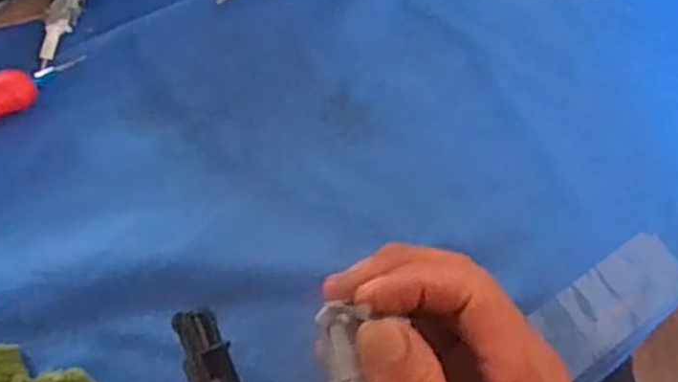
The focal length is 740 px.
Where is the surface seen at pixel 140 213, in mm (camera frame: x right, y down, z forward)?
(-119, 11, 479)

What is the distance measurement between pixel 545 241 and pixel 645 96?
5.00 inches

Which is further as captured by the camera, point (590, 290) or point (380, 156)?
point (380, 156)

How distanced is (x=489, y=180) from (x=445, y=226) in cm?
4.2

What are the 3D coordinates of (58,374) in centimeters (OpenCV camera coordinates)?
(-13.1, 8.5, 38.9)

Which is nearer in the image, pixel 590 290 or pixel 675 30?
pixel 590 290

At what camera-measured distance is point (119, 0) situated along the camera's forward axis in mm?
530

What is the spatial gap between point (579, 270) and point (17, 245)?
0.334 metres

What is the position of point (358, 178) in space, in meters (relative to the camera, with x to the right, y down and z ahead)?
(0.014, -0.009, 0.476)

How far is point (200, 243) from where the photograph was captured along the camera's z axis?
472mm

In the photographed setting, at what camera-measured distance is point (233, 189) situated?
1.581 feet

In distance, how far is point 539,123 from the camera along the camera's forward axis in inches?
18.77

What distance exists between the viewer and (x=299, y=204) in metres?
0.473

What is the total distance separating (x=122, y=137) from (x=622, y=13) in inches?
13.90

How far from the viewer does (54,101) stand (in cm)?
49.9

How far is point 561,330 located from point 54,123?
1.115ft

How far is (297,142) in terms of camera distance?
1.598 feet

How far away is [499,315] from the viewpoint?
28.3 centimetres

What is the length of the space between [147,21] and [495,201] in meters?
0.268

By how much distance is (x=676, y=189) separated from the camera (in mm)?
453
